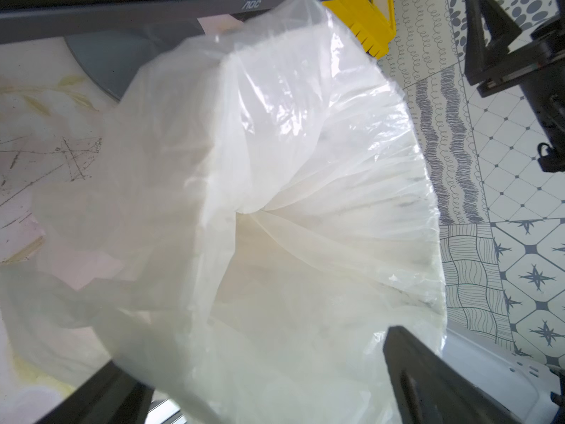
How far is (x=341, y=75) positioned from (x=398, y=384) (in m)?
0.148

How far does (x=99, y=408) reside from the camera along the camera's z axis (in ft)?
0.210

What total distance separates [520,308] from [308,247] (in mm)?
638

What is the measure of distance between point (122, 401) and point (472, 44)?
1.266 ft

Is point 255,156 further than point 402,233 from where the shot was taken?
No

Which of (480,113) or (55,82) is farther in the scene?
(480,113)

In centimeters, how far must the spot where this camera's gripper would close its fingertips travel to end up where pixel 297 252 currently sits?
17.3

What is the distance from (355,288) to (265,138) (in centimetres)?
17.9

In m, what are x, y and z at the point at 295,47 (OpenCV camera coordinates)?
(0.005, -0.067, 0.102)

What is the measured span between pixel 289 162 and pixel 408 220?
14.5 cm

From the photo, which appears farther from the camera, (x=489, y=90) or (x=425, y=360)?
(x=489, y=90)

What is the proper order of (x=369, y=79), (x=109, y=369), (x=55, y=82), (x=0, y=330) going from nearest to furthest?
(x=109, y=369)
(x=369, y=79)
(x=0, y=330)
(x=55, y=82)

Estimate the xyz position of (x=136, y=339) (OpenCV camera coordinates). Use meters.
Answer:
(-0.047, 0.038, 0.075)

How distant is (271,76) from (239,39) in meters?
0.017

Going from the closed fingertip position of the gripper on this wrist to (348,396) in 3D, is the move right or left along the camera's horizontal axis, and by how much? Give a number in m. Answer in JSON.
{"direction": "right", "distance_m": 0.044}

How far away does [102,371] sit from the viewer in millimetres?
71

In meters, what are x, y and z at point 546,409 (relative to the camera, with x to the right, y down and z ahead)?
(0.317, 0.222, 0.302)

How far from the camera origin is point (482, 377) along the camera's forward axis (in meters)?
0.332

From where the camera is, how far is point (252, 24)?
0.090 metres

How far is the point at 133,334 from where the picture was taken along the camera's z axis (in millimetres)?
76

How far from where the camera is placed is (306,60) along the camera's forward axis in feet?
0.358

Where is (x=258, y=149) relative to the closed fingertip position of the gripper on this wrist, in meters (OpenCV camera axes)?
(-0.007, -0.074, 0.007)

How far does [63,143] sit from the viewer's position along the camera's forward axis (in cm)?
26.4

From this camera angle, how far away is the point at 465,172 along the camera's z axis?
24.04 inches

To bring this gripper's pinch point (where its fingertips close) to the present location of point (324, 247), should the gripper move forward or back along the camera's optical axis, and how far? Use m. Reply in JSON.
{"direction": "forward", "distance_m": 0.157}

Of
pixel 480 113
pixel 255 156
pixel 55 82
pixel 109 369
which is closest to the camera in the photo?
pixel 109 369

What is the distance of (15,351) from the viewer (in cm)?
22.1
